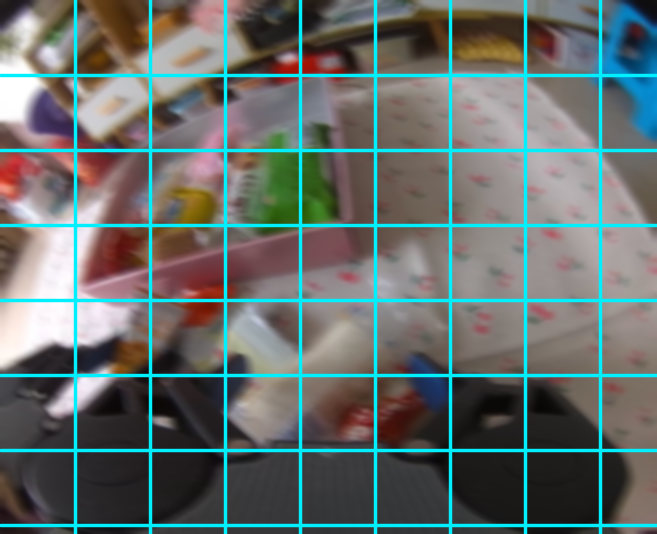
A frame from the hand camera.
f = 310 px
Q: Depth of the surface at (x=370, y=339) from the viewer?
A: It's about 6.2 in away.
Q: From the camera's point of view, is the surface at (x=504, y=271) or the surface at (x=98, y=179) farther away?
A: I'd go with the surface at (x=98, y=179).
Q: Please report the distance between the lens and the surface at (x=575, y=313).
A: The camera is 5.7 in from the surface at (x=575, y=313).
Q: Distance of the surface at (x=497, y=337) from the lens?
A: I'd estimate 6.2 in.
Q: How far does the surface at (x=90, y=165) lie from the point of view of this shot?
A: It's about 40.9 in away.
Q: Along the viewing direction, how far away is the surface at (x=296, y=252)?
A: It's about 7.5 in away.
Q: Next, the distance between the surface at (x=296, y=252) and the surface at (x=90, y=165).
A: Estimated: 58.9 in.
